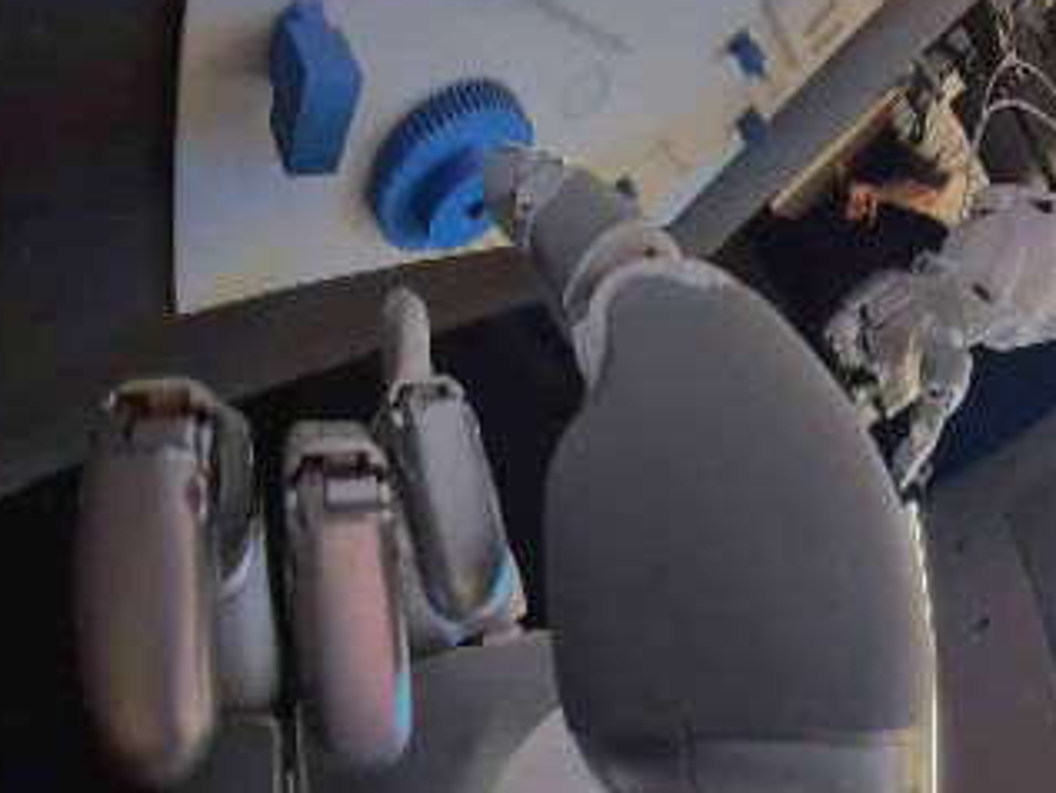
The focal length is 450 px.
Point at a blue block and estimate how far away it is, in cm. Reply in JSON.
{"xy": [308, 88], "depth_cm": 6.9}
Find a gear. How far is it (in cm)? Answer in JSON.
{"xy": [448, 164], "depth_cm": 13.2}
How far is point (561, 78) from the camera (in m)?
0.149
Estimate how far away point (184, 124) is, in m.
0.081
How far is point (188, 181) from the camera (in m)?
0.093
